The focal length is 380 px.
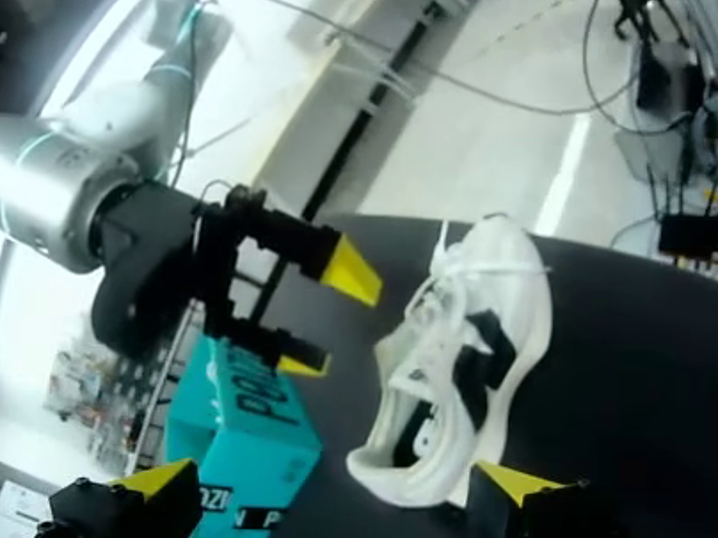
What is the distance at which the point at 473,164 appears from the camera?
1861 mm

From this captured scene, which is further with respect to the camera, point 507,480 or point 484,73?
point 484,73

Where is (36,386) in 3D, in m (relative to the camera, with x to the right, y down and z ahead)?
(-2.988, 0.957, 2.394)

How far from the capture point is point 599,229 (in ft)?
3.58

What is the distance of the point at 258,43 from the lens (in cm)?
280.9

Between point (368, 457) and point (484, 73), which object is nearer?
point (368, 457)

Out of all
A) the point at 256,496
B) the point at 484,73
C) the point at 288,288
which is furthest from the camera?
the point at 484,73

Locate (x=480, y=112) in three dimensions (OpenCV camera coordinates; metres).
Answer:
(0.719, -0.943, 2.016)

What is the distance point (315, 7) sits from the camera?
2933 mm

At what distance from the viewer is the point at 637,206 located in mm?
983

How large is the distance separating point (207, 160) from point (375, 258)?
8.801 feet

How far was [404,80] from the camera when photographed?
3.13m

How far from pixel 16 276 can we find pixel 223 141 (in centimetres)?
215.7

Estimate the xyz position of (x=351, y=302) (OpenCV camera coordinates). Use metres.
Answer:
(-0.013, 0.056, 0.626)

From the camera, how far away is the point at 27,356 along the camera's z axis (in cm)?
233.4

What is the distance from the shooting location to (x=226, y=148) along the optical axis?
287.3 cm

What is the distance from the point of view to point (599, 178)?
1.17m

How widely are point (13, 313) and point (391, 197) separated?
330.7cm

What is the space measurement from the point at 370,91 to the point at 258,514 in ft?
11.79

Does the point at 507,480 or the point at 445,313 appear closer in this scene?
the point at 507,480

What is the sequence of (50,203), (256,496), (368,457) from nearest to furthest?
(50,203)
(368,457)
(256,496)

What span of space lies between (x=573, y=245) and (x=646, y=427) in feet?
0.61

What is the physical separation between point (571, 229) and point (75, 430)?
4098mm
